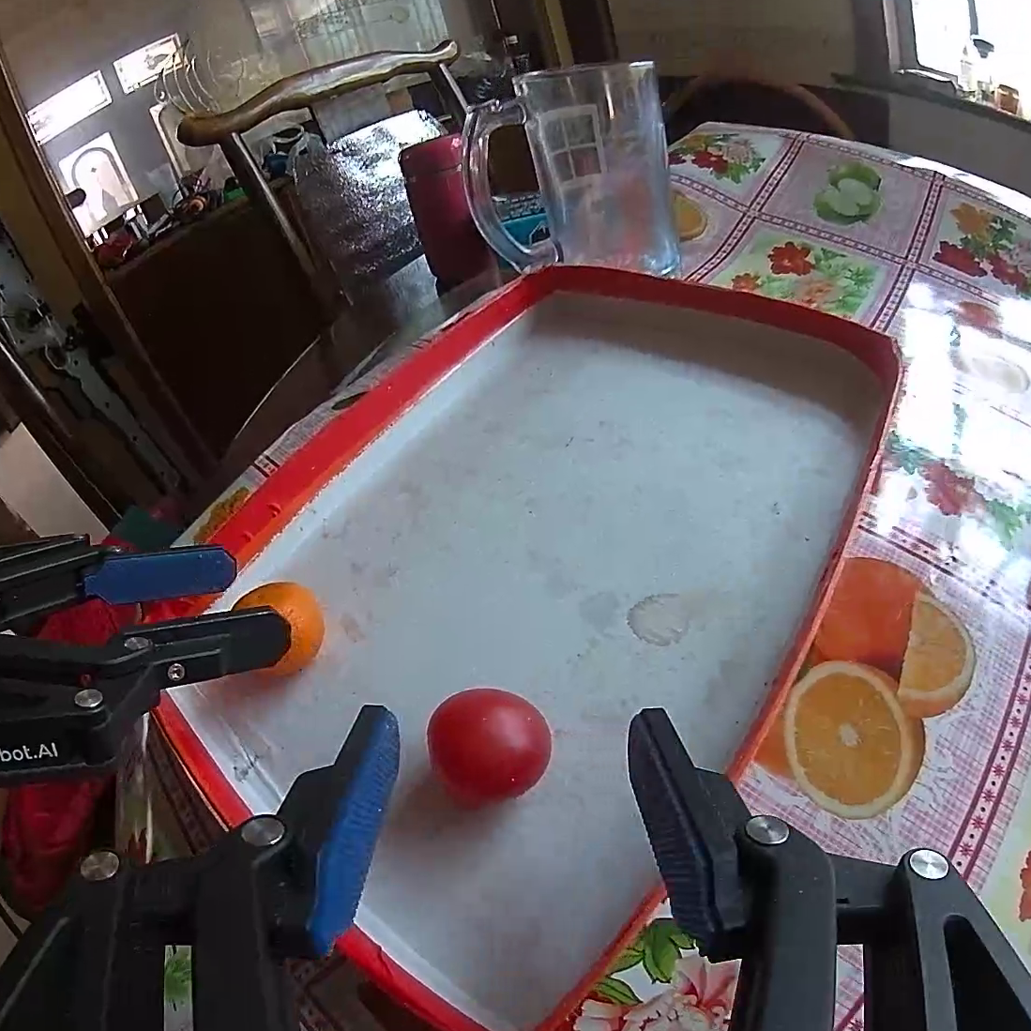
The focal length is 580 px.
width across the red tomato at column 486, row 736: 1.3 inches
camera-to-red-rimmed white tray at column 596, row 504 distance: 8.6 inches
